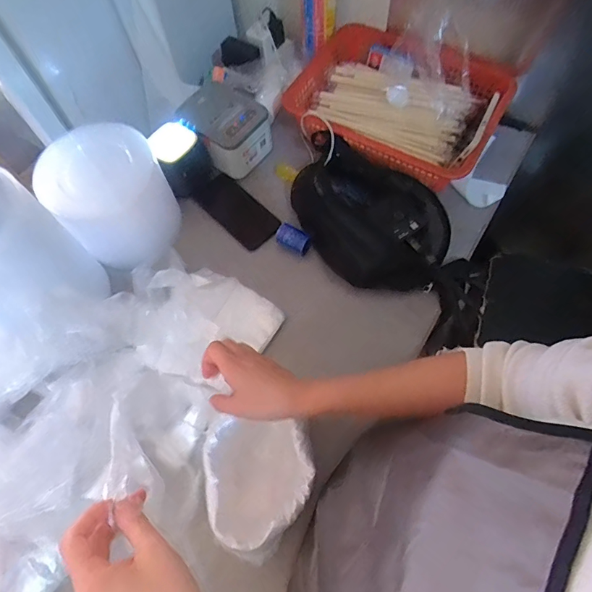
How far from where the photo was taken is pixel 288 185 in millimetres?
732

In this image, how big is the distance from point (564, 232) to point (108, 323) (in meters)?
1.058

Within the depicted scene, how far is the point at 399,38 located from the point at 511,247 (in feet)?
2.220

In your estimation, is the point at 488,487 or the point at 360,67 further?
the point at 360,67

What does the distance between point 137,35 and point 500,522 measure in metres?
0.816

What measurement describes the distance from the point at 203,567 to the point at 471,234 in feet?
2.046

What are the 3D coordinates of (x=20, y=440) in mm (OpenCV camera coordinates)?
(-322, 169, 497)

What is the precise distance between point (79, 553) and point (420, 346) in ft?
1.598

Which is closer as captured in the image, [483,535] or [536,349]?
[483,535]

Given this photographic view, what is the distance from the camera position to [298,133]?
30.96 inches

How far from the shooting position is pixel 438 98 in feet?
2.256

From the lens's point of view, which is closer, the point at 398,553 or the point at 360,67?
the point at 398,553

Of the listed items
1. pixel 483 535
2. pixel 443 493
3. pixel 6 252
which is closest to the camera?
pixel 483 535

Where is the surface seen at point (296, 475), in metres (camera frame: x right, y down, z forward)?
(0.000, 0.229, 0.541)

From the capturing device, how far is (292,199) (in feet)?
2.367

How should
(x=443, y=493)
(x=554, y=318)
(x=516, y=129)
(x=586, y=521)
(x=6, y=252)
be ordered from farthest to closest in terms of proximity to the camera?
(x=554, y=318)
(x=516, y=129)
(x=6, y=252)
(x=443, y=493)
(x=586, y=521)

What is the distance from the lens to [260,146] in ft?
2.468

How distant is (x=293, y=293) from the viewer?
676 millimetres

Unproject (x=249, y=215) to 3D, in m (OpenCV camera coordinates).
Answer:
(-0.080, -0.139, 0.731)

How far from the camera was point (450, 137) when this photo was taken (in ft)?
2.417

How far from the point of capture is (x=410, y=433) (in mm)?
355

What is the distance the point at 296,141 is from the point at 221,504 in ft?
2.012

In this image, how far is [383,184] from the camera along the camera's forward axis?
2.250 ft
